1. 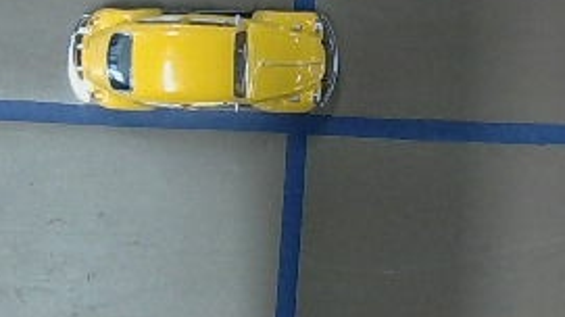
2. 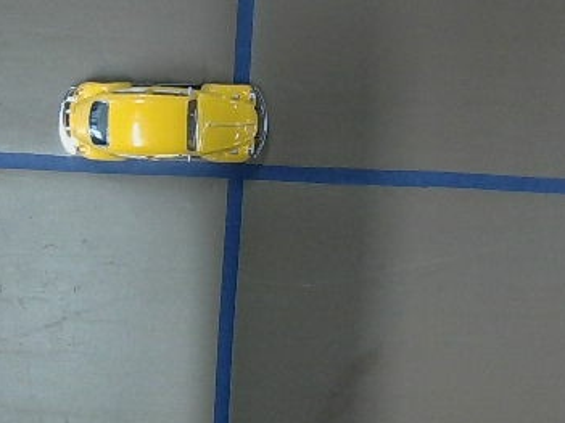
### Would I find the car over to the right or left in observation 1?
left

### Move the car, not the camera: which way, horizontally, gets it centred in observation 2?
right

